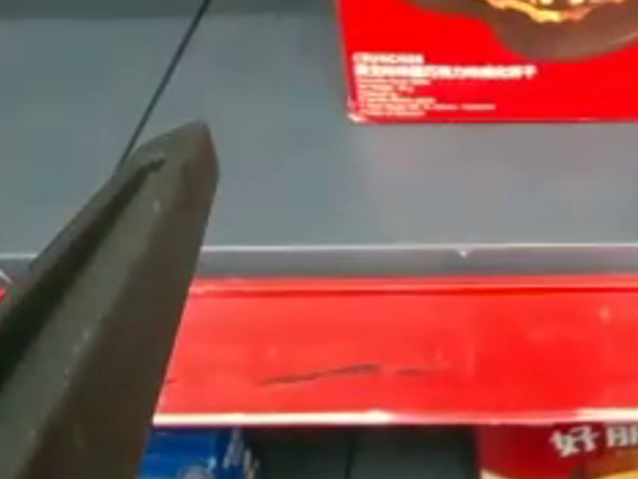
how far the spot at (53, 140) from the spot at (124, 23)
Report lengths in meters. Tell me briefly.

It's about 0.076 m.

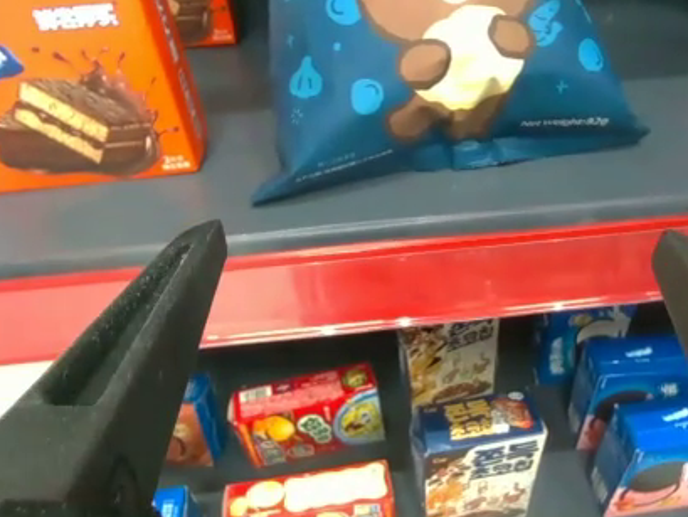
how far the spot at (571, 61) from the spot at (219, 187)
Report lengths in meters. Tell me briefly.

It's about 0.186 m.

